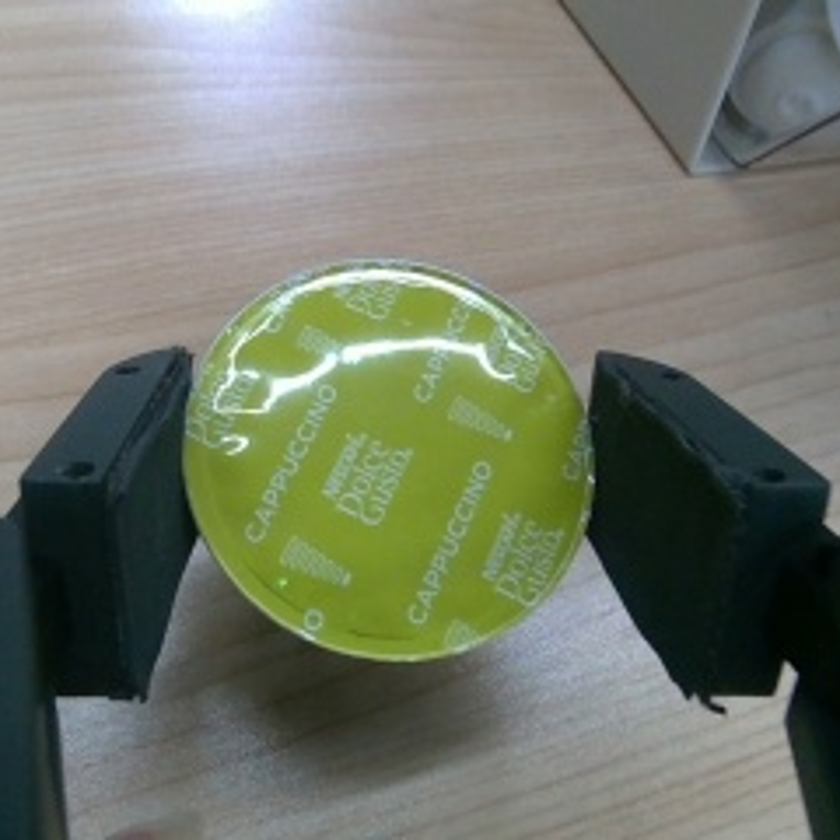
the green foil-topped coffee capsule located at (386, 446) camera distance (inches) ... 3.4
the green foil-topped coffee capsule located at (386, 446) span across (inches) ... 1.8
